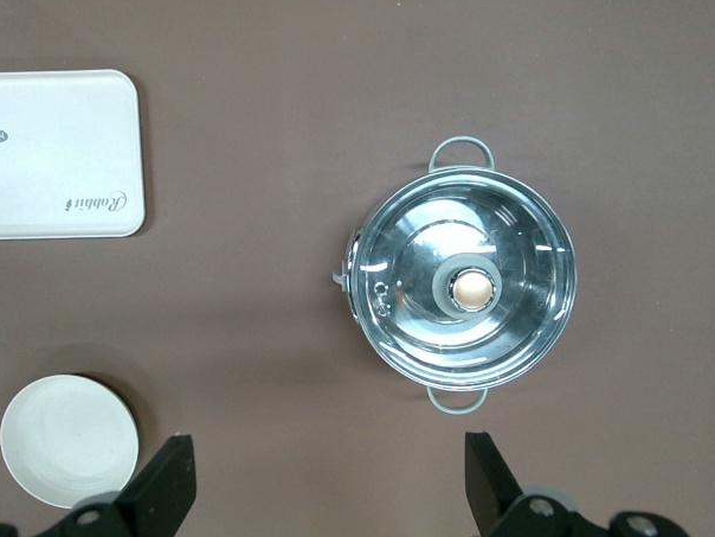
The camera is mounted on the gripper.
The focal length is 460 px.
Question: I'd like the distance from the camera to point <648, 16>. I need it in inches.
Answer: I'd say 22.8 inches.

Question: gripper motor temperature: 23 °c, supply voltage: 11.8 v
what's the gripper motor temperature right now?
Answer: 23 °c

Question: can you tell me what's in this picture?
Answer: a pot with a clear lid and two loop handles sits near a round white dish and a white rounded-corner object with "rabbit" written on it, with dark gripper fingers at the bottom edge.

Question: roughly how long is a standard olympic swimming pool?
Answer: an olympic pool is 50 metres long.

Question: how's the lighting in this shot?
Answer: fairly even, with soft shadows and some shiny reflections

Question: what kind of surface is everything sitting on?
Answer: it's all on a plain, smooth brownish-grey surface.

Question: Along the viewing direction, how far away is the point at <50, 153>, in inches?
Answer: Roughly 24.6 inches.

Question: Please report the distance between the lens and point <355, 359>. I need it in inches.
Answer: 25.1 inches from the camera.

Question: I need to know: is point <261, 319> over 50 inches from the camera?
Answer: no

